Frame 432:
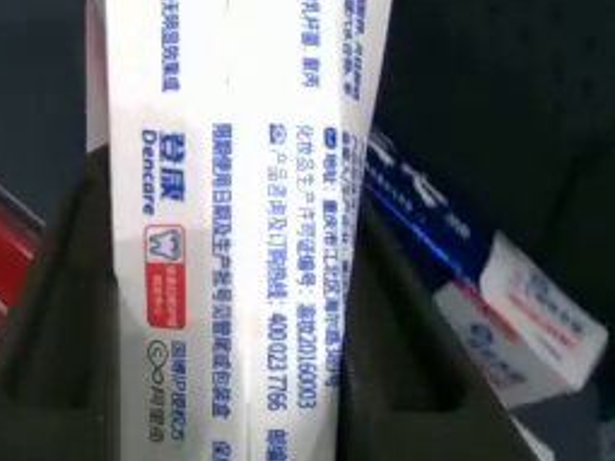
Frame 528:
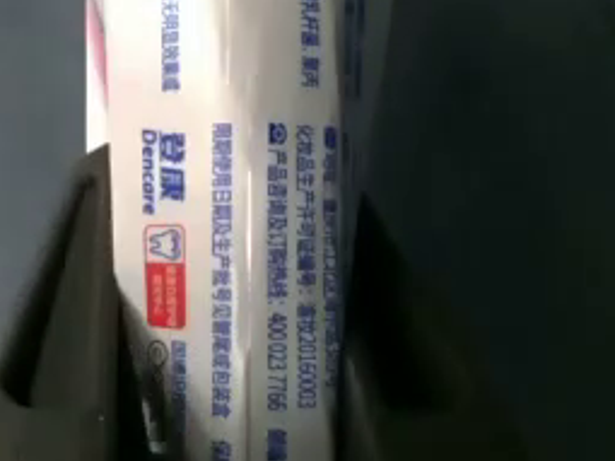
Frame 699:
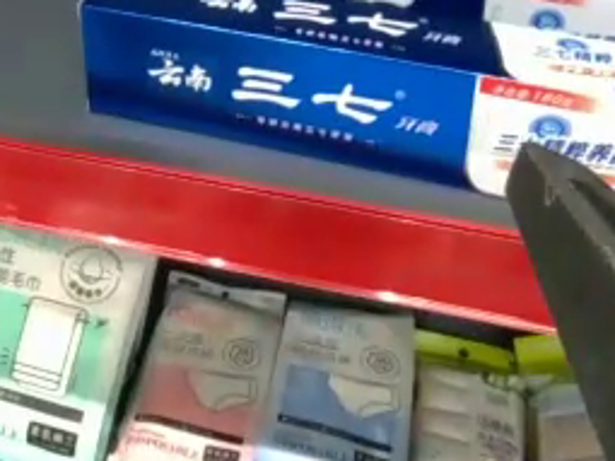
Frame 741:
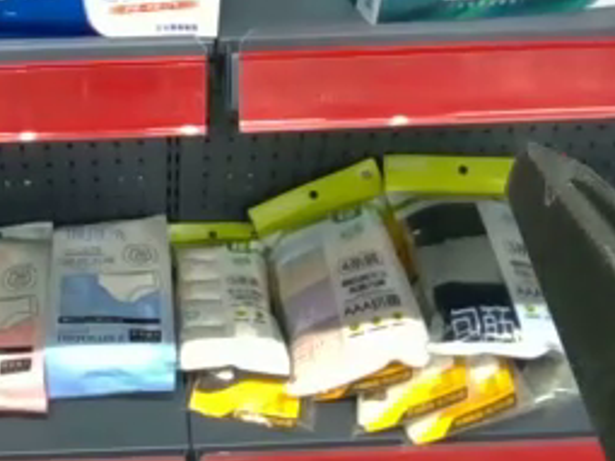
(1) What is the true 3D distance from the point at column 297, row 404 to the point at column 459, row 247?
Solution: ~23.2 centimetres
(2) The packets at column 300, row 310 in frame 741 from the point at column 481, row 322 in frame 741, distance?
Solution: ~16.8 centimetres
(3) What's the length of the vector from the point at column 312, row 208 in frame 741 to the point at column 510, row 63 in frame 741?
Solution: ~41.8 centimetres
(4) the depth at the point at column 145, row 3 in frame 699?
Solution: ~31.2 centimetres
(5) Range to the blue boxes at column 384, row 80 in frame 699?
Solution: ~31.3 centimetres
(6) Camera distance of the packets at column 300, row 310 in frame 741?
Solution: ~81.9 centimetres
